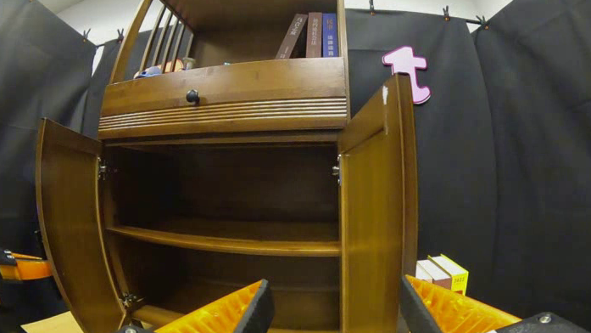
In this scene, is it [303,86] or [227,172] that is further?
[227,172]

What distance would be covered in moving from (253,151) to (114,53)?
1014 millimetres

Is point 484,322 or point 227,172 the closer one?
point 484,322

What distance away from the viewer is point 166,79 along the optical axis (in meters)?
0.524

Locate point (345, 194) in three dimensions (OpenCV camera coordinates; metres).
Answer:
(0.080, 0.051, 0.430)

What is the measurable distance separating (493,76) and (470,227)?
81.6 cm

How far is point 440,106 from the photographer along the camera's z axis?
1.009 metres

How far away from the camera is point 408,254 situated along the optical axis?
0.165 meters

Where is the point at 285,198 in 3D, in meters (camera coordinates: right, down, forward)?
(-0.034, 0.115, 0.860)

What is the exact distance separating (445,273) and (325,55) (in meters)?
0.729

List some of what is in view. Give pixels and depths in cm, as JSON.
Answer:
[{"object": "brown wooden shoe cabinet", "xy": [226, 96], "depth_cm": 49.8}]

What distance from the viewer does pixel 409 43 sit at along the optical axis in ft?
3.524

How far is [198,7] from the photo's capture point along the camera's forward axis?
0.781 metres

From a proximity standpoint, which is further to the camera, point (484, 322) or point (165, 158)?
point (165, 158)

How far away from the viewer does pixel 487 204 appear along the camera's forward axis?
0.919 m

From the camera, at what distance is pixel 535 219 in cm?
69.9

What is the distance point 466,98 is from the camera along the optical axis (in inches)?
39.03

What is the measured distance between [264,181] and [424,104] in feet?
2.447
